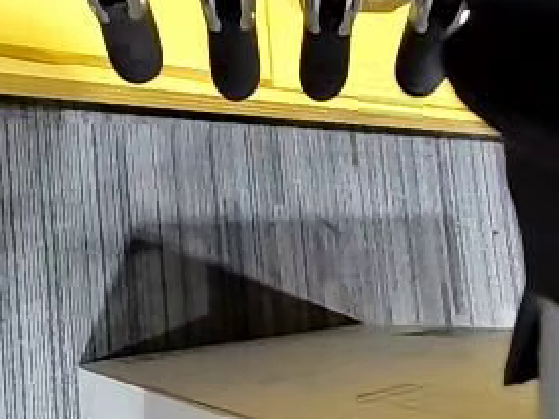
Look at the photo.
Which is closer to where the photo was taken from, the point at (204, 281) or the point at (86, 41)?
point at (86, 41)
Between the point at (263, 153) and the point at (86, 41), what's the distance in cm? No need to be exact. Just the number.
28
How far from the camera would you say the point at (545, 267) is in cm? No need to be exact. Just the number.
7
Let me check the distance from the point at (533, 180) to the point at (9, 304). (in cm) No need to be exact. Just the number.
55
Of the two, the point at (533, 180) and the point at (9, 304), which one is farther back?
point at (9, 304)
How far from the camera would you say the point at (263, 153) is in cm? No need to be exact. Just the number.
69
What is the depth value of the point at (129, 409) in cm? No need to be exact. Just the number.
44
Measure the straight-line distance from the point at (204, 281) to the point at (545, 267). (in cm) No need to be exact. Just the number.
57
